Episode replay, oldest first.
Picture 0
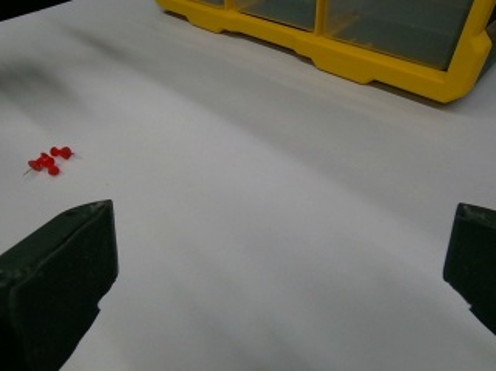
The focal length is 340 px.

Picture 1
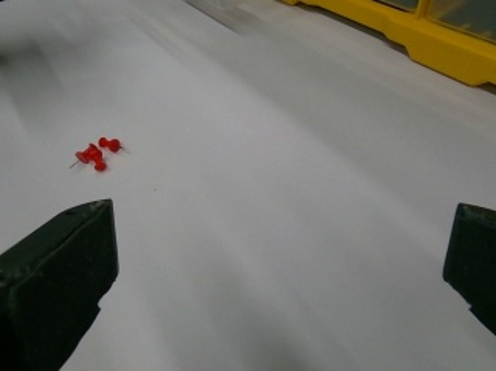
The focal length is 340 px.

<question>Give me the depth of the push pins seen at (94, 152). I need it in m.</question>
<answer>0.23 metres</answer>
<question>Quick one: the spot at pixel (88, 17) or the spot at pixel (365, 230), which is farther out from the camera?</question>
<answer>the spot at pixel (88, 17)</answer>
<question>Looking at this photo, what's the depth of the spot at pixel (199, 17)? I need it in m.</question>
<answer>0.35 metres</answer>
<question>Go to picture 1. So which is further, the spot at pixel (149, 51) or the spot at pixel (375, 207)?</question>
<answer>the spot at pixel (149, 51)</answer>
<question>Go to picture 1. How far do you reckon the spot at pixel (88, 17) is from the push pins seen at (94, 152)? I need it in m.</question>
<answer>0.24 metres</answer>
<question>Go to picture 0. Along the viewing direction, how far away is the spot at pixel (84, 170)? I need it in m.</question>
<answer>0.24 metres</answer>
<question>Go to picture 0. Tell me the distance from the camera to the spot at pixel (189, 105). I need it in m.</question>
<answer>0.29 metres</answer>
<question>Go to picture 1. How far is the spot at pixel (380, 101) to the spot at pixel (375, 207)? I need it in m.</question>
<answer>0.09 metres</answer>
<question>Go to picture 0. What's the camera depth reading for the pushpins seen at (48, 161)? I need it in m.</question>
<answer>0.25 metres</answer>
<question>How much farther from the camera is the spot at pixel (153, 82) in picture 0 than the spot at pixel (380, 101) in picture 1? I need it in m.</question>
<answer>0.09 metres</answer>
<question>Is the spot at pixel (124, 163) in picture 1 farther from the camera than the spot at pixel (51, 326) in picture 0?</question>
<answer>yes</answer>
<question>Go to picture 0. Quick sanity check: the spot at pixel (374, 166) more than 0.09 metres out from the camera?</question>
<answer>yes</answer>
